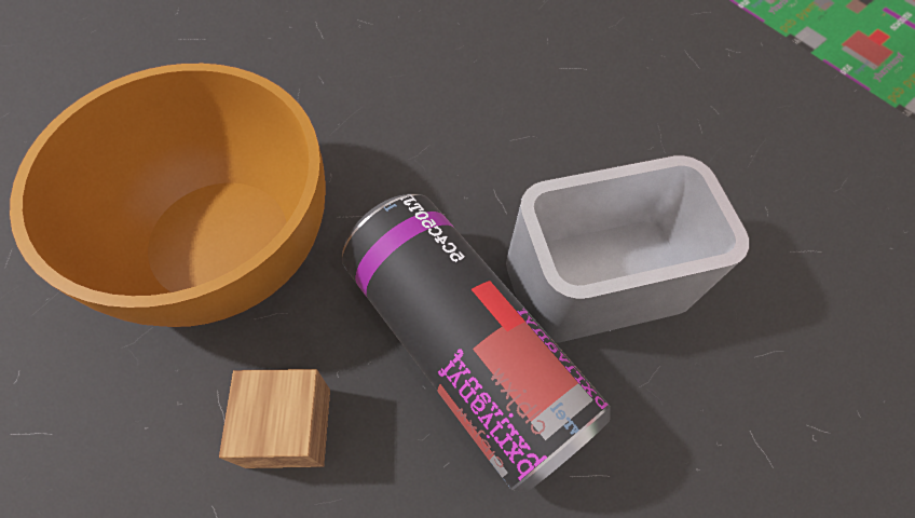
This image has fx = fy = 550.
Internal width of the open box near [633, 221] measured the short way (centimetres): 4.8
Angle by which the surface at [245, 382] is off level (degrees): 0
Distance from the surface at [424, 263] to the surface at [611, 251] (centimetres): 11.4
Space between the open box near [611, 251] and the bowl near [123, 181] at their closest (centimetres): 9.0
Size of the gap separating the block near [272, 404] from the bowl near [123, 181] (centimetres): 2.4
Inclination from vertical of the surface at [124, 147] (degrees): 17
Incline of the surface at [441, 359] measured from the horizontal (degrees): 50
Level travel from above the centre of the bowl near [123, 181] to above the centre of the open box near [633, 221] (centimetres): 20.4
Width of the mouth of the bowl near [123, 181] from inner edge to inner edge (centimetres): 11.8
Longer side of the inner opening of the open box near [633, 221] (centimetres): 8.3
